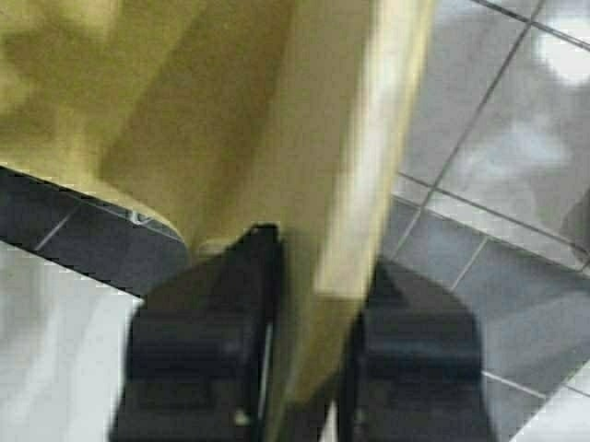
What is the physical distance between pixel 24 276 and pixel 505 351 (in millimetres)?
791

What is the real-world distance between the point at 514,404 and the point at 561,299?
10.10 inches

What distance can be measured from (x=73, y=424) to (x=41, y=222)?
0.368 metres

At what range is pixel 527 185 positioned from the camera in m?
0.869

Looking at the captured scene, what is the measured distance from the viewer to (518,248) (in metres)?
0.927

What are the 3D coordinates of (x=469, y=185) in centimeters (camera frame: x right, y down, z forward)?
(22.2, -3.1, 88.1)

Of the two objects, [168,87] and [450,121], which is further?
[450,121]

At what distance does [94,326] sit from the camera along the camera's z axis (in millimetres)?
872

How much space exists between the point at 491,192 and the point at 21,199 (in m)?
0.750

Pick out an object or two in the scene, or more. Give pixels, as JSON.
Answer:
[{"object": "backrest", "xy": [350, 184]}]

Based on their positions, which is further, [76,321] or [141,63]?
[76,321]

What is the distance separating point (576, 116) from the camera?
2.641 feet

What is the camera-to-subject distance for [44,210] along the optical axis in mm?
992

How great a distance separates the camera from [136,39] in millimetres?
440

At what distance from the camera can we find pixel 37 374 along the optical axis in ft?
2.551

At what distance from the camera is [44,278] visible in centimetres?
89.5

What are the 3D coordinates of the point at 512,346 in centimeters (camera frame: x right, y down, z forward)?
(33.3, 24.3, 102.9)
